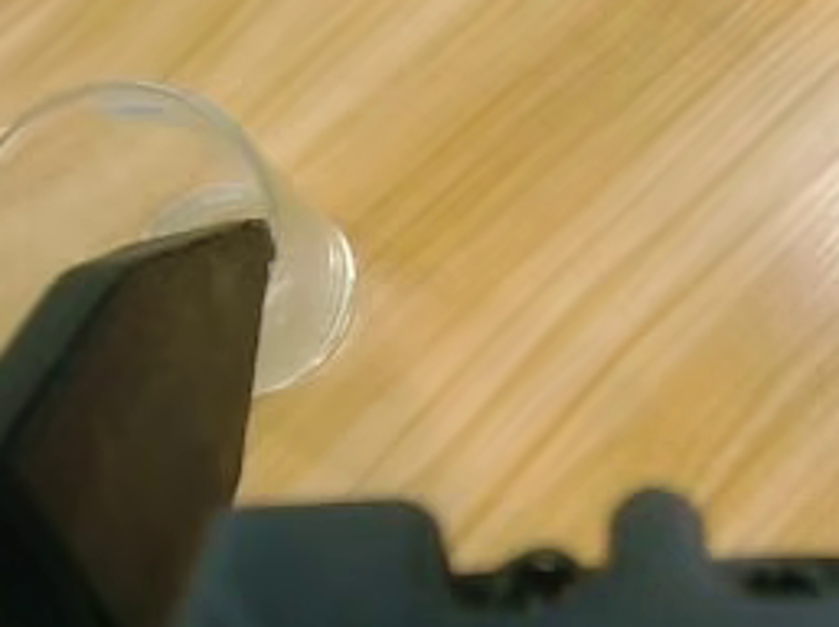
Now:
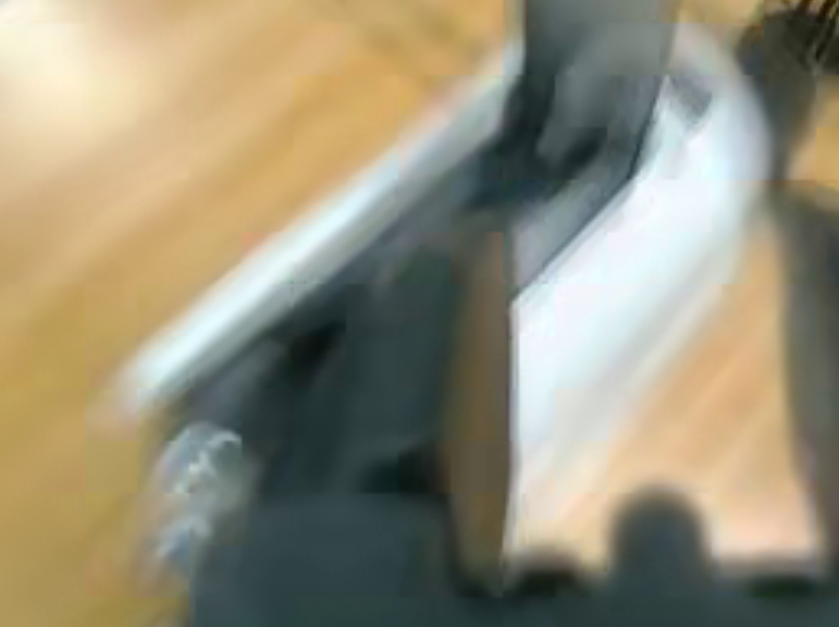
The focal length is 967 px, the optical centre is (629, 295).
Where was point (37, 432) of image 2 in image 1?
out of view
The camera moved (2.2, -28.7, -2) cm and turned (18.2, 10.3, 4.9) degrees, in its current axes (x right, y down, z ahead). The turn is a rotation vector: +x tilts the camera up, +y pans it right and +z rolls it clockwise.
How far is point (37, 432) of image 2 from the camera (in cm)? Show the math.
In image 1: out of view, so can't triangulate
Depth by eye: about 43.4 cm
